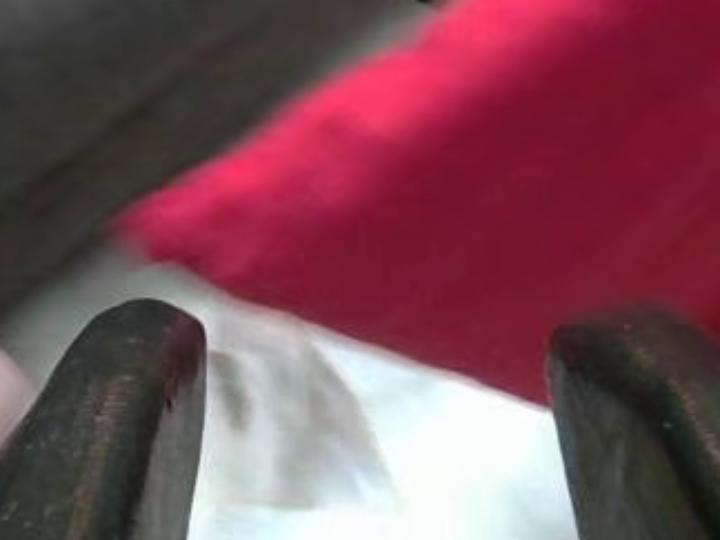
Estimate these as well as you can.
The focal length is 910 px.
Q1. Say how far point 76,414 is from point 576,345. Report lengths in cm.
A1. 5.1 centimeters.

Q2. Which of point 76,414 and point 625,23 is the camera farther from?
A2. Point 625,23.

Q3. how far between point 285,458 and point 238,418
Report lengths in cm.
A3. 6.0 centimeters.

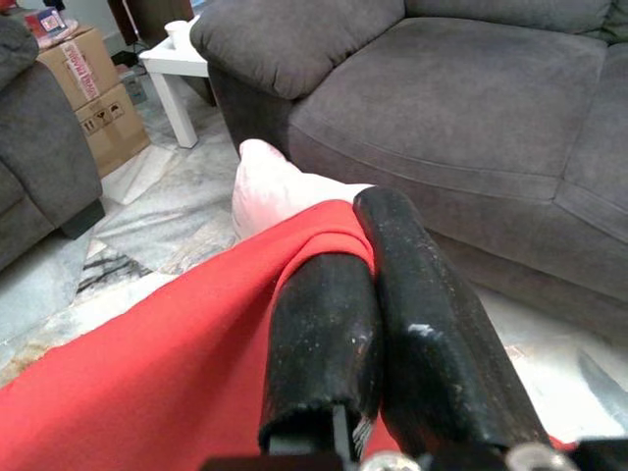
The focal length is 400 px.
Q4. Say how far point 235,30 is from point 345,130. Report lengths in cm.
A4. 27.3 centimeters.

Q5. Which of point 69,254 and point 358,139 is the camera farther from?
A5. Point 69,254.

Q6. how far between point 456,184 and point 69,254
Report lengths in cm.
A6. 104.5 centimeters.

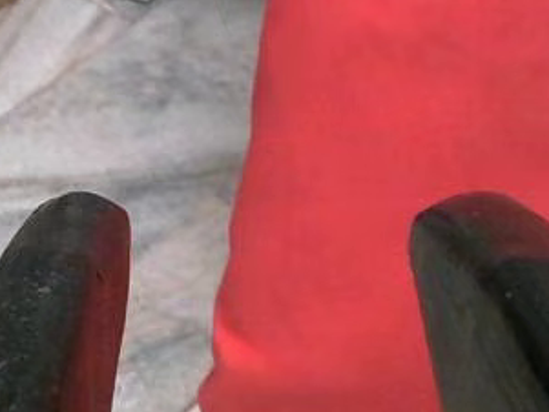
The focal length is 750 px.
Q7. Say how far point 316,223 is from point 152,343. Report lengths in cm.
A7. 38.4 centimeters.

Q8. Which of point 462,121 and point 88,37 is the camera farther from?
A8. Point 88,37.

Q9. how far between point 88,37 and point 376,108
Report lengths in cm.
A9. 71.6 centimeters.

